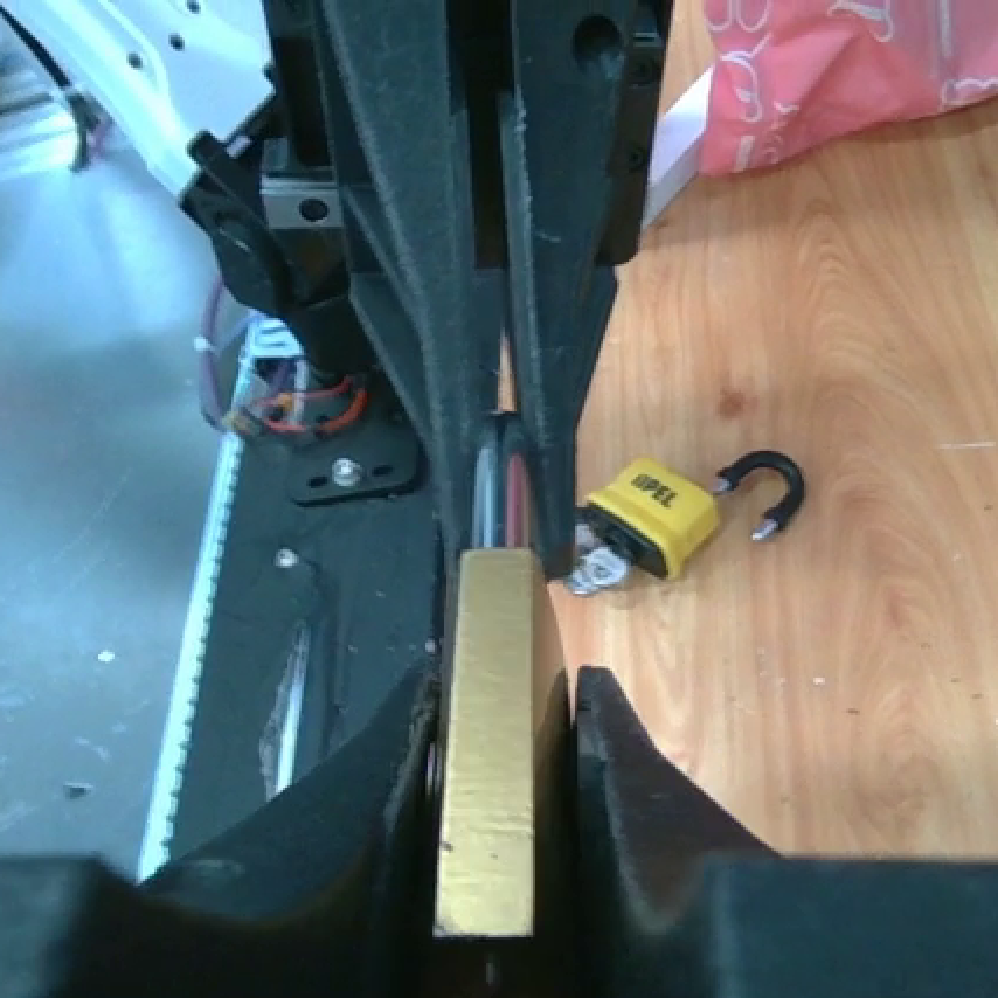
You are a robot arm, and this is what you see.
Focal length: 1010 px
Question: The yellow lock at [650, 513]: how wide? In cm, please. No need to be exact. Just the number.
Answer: 5

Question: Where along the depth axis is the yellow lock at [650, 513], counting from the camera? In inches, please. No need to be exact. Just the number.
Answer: 16

